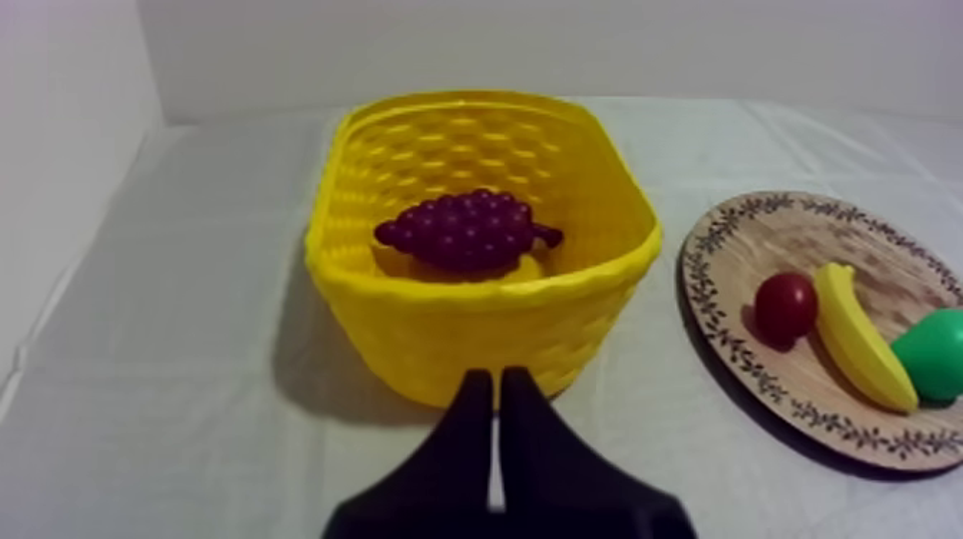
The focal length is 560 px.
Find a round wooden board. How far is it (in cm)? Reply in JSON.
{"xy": [744, 351], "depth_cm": 35.5}
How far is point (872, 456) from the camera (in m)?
0.278
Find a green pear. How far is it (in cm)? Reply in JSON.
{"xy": [940, 354], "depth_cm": 29.3}
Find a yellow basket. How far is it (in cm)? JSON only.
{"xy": [473, 323], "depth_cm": 26.2}
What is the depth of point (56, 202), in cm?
40.8
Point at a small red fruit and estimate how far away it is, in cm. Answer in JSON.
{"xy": [786, 307], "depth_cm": 34.9}
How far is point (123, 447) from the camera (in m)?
0.296
